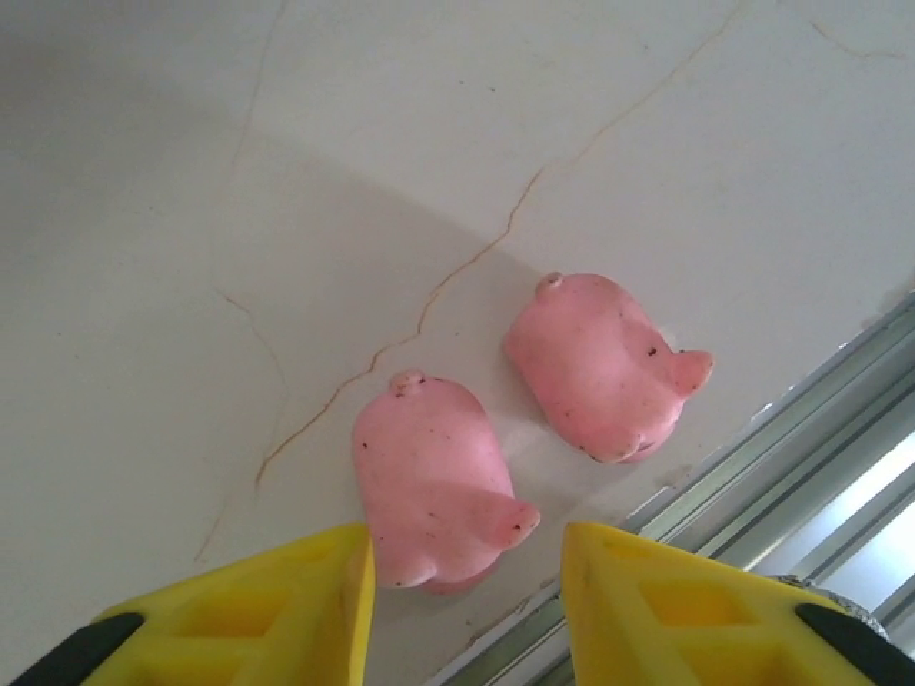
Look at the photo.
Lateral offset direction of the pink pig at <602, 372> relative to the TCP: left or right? right
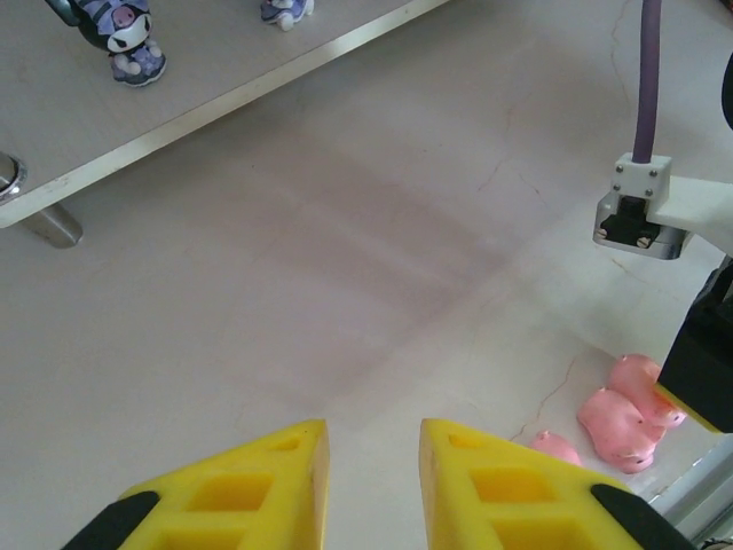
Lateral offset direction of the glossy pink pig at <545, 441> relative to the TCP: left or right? right
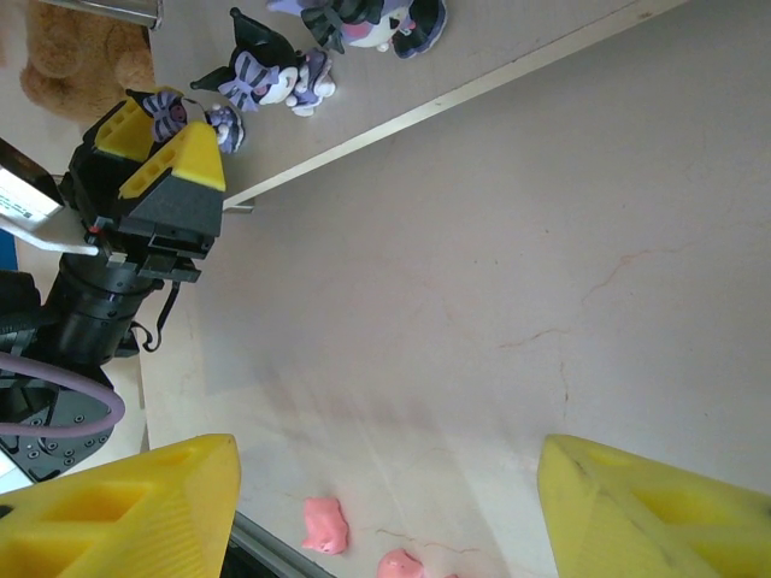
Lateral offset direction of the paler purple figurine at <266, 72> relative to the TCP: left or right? left
